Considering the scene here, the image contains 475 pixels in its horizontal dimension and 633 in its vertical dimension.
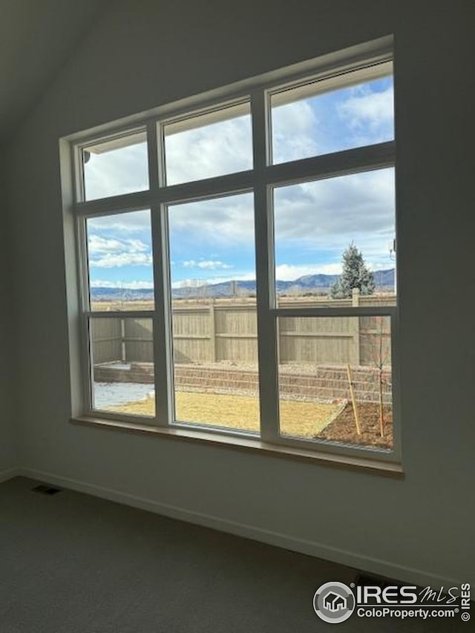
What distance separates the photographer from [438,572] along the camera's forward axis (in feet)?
6.70

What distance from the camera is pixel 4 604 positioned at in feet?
6.68

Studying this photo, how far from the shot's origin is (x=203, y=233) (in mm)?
2797

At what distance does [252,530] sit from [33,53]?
3344mm

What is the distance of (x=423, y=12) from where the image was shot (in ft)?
6.37

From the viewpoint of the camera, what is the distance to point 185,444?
276cm

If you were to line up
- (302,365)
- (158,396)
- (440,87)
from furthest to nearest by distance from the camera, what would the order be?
1. (158,396)
2. (302,365)
3. (440,87)

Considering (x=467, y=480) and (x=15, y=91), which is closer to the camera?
(x=467, y=480)

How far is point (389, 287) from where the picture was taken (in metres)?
2.23

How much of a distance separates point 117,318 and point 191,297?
0.68 metres

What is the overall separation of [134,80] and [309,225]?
1.51 m

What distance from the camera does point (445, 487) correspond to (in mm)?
2012

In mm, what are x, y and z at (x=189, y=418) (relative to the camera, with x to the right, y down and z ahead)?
(-320, 679, 2906)

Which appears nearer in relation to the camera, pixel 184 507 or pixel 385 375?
pixel 385 375

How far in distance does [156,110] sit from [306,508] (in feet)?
8.38

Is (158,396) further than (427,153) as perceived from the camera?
Yes

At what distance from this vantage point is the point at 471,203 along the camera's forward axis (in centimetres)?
190

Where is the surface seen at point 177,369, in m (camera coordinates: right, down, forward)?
(-0.41, 0.36, 2.95)

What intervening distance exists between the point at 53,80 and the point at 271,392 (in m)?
2.69

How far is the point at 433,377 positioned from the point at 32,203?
121 inches

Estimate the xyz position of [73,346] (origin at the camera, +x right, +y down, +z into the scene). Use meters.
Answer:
(-1.25, 0.23, 3.29)

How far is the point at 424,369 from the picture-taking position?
6.69 feet

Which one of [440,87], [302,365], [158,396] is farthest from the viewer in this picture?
[158,396]
